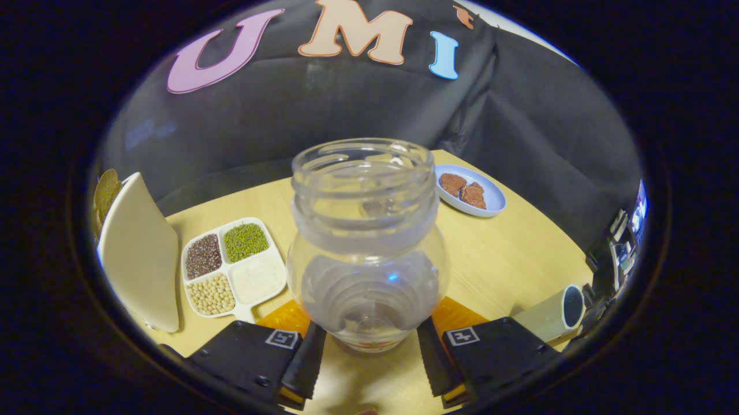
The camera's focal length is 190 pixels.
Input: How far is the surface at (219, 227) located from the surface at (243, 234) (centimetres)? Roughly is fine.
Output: 5
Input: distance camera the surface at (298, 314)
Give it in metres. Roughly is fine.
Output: 0.09
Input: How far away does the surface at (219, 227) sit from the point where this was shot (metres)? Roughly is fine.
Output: 0.21
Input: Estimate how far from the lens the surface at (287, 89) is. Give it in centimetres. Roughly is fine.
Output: 31
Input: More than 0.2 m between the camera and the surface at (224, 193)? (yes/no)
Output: yes
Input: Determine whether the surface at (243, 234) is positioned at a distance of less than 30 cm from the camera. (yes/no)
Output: yes
